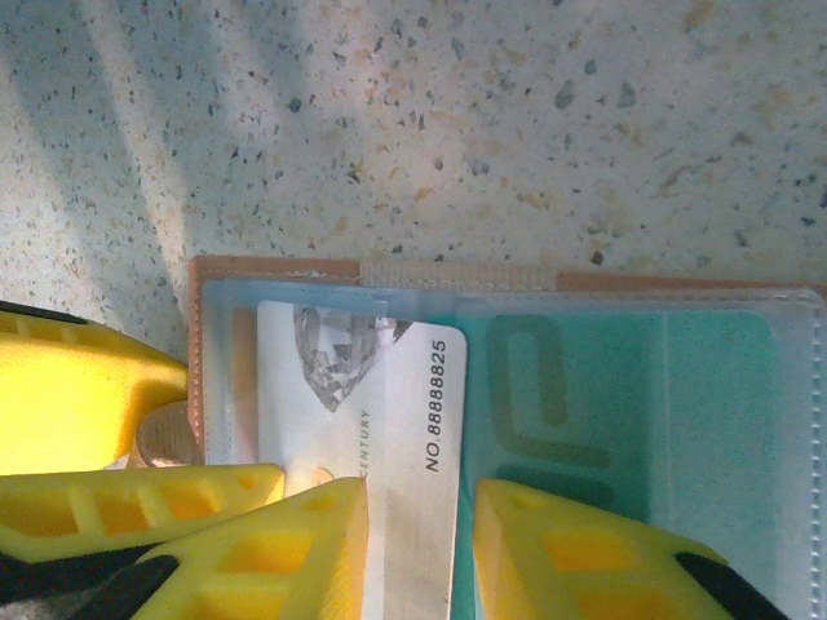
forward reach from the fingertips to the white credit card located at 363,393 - 0.015 m.
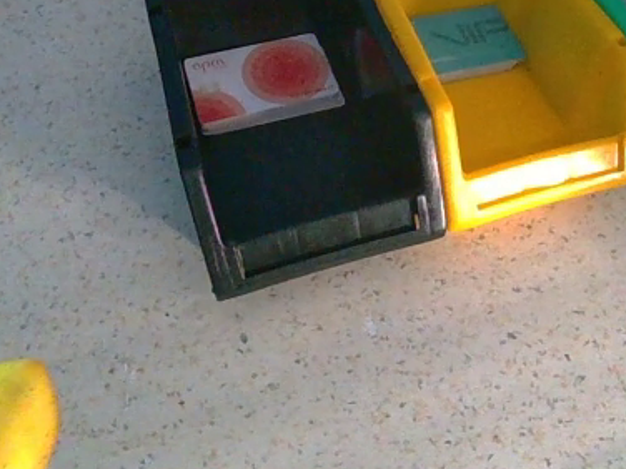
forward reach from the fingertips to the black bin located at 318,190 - 0.252 m.
